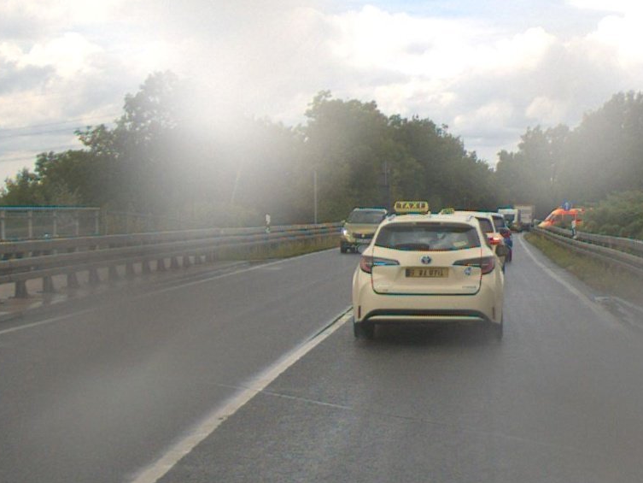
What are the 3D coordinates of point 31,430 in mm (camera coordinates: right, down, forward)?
(-1937, 1211, 9657)

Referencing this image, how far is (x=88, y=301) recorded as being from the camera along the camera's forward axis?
2210cm

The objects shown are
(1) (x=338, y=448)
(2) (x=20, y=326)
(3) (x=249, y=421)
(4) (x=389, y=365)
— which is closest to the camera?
(1) (x=338, y=448)

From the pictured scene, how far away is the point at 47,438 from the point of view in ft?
30.7

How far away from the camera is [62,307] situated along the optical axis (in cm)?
2107

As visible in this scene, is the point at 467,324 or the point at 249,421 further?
the point at 467,324

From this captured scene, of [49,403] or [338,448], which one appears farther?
[49,403]

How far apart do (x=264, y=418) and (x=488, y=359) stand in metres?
4.78

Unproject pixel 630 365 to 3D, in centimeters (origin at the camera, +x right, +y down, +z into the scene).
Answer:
(306, 118, 1347)

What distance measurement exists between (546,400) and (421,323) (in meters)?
4.19

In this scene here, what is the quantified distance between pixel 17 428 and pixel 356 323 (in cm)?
621

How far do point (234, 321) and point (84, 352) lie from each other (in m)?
4.54

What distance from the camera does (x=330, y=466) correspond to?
8280 millimetres

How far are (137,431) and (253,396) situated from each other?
177cm

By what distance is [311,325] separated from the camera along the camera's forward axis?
1832 cm

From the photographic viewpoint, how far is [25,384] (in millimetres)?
12225

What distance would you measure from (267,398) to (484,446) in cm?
254

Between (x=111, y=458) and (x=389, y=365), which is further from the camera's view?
(x=389, y=365)

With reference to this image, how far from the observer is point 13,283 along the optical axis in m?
20.3

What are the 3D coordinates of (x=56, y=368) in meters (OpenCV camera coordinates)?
(-2.43, 1.11, 13.21)

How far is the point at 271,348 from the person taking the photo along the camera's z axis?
49.8 feet

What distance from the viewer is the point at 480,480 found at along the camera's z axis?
7.75 meters

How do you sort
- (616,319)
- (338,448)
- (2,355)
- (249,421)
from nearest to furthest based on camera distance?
(338,448) < (249,421) < (2,355) < (616,319)
